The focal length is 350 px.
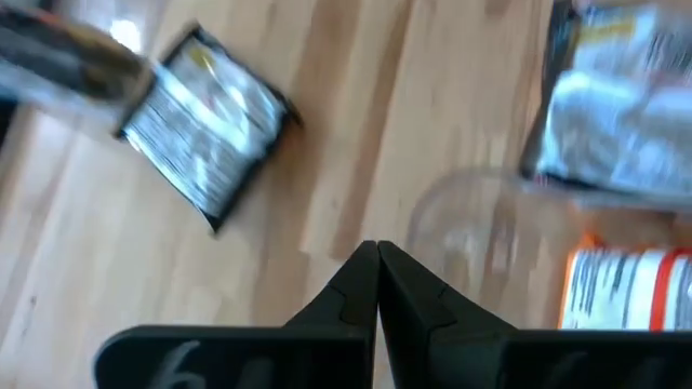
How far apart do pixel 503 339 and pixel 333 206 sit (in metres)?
0.23

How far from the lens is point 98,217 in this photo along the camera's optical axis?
323 millimetres

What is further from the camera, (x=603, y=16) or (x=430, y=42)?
(x=430, y=42)

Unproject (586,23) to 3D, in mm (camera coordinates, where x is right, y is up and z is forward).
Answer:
(152, 111, 220)

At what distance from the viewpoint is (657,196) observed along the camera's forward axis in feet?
0.66

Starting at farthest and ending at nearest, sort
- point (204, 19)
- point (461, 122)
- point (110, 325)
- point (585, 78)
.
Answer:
1. point (204, 19)
2. point (110, 325)
3. point (461, 122)
4. point (585, 78)

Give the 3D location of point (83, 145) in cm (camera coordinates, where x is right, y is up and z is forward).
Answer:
(-26.3, 5.2, 34.4)

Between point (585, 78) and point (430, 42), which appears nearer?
point (585, 78)

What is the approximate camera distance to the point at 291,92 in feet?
0.97

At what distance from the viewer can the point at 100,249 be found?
0.32m

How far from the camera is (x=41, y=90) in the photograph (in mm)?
274

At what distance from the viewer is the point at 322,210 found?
0.27 m

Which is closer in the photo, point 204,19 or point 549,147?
point 549,147

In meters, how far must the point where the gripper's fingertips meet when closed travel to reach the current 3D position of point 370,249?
0.01

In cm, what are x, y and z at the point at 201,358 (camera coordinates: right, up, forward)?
(-1.5, -1.6, 3.5)

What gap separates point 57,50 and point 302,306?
27.7 centimetres

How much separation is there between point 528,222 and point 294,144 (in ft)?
0.60

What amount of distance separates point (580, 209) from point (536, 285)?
5.7cm

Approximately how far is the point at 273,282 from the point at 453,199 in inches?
5.84

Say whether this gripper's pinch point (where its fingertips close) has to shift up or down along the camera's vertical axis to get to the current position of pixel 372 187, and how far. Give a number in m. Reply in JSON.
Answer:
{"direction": "up", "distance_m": 0.027}

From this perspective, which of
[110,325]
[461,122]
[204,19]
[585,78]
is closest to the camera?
[585,78]

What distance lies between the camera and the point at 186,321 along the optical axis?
0.28 m

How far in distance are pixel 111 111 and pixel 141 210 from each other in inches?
4.12

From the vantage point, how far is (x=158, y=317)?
0.29 metres

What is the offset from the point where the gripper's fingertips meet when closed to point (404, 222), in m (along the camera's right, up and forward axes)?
(0.031, 0.001, 0.143)

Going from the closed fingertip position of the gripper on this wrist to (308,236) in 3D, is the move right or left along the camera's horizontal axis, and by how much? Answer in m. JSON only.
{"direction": "left", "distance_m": 0.040}

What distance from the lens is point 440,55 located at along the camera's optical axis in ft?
0.89
